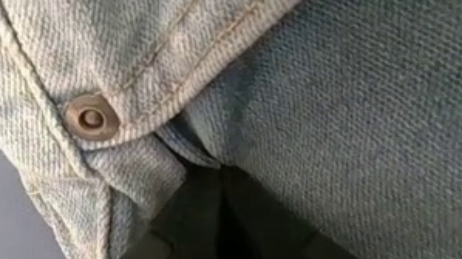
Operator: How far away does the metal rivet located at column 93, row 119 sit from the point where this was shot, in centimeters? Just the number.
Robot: 9.9
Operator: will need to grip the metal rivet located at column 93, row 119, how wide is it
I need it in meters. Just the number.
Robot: 0.010
